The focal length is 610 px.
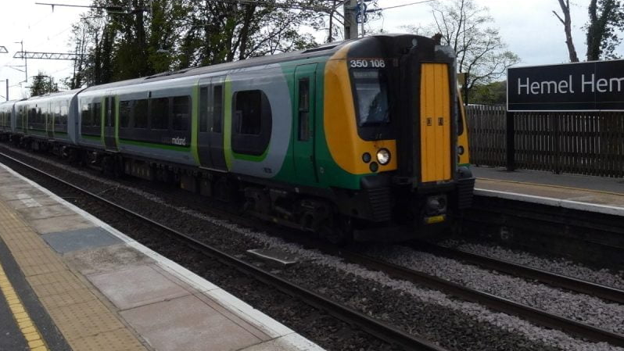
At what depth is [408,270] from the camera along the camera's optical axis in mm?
7667

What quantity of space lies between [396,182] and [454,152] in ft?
3.30

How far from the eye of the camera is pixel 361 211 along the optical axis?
7828mm

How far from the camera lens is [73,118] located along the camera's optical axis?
70.4 ft

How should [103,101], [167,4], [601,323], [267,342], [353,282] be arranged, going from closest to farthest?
[267,342]
[601,323]
[353,282]
[103,101]
[167,4]

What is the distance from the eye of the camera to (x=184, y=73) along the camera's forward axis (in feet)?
43.8

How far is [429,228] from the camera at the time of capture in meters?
8.54

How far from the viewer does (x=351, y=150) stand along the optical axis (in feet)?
25.2

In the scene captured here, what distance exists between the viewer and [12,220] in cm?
1078

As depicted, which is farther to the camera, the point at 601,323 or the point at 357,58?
the point at 357,58

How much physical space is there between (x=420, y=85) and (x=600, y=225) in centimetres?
311

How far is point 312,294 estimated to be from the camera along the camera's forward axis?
21.4 feet

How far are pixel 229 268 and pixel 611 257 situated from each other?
16.6 feet

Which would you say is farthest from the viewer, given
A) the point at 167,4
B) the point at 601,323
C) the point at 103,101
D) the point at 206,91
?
the point at 167,4

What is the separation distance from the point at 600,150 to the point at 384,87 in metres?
6.46

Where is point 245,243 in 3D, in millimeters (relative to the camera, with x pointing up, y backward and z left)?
(-1057, -9458, 1028)

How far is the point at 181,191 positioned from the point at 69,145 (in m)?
9.26

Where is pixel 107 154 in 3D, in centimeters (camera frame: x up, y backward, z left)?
(65, -1874, 631)

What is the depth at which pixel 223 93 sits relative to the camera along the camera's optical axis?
10.7m

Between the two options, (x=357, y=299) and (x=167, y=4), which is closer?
(x=357, y=299)

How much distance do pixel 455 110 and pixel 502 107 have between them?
7.29 meters

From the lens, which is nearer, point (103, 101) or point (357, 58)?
point (357, 58)

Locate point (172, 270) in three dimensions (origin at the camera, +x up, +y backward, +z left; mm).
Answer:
(-1132, -7283, 1672)
